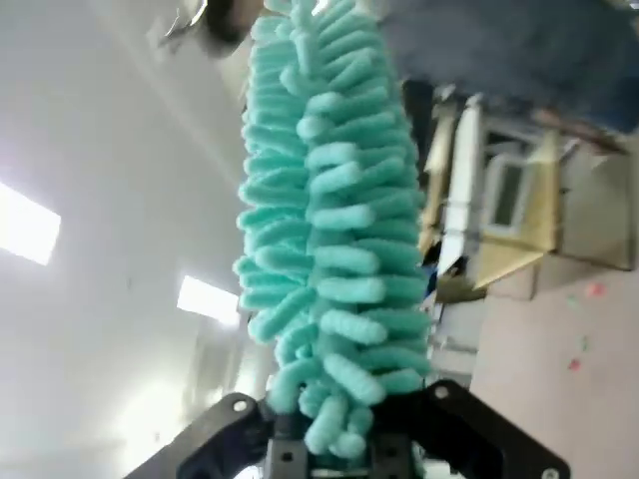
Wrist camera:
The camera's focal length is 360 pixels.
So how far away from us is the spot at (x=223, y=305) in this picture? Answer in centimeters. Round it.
308 cm
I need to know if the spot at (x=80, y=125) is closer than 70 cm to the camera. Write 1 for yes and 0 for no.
0
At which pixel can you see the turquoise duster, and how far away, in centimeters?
(x=334, y=230), 11 cm
